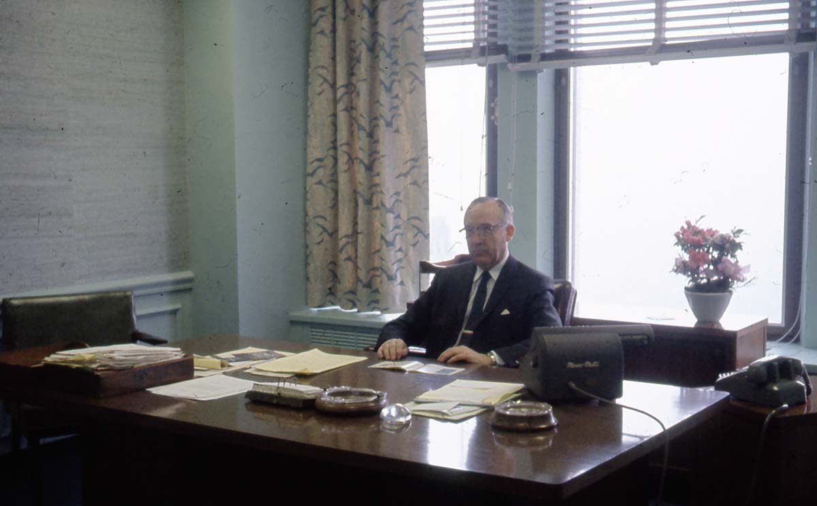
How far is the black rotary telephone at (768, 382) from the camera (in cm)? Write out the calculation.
Edges: (714, 388), (809, 378)
Real size parallel to the image plane ~ 27.5 cm
Size in pixels = sqrt((809 - 714)**2 + (388 - 378)**2) = 96 px
Focal length ~ 850 px
Depth = focal length * real size / size in pixels = 850 * 27.5 / 96 = 243.5 cm
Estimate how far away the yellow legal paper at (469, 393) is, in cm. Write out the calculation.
Edges: (414, 400), (524, 385)
Real size parallel to the image plane ~ 27.6 cm
Size in pixels = sqrt((524 - 414)**2 + (400 - 385)**2) = 111 px
Depth = focal length * real size / size in pixels = 850 * 27.6 / 111 = 211.4 cm
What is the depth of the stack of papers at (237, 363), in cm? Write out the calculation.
Edges: (195, 354), (293, 354)
Real size parallel to the image plane ~ 29.9 cm
Size in pixels = 293 - 195 = 98 px
Depth = focal length * real size / size in pixels = 850 * 29.9 / 98 = 259.3 cm
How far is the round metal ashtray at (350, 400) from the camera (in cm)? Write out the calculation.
Edges: (315, 399), (386, 403)
Real size parallel to the image plane ~ 16.4 cm
Size in pixels = sqrt((386 - 315)**2 + (403 - 399)**2) = 71 px
Depth = focal length * real size / size in pixels = 850 * 16.4 / 71 = 196.3 cm
